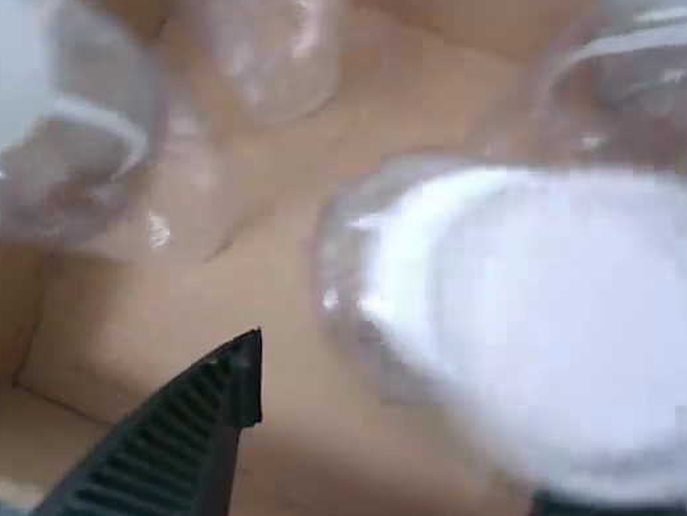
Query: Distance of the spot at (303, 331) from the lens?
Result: ~0.191 m
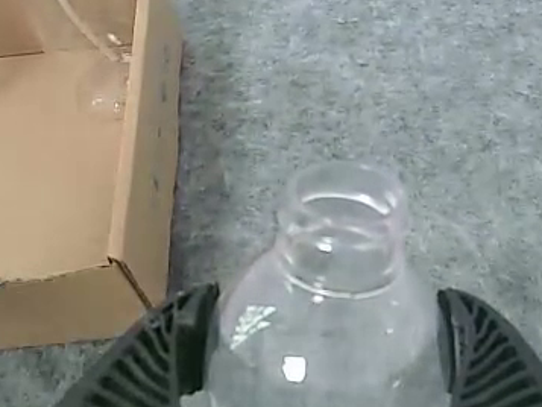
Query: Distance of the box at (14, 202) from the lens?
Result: ~0.306 m
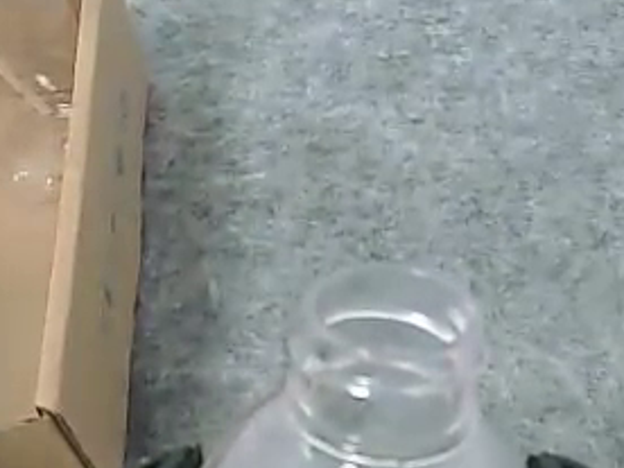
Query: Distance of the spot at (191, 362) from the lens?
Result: ~0.335 m
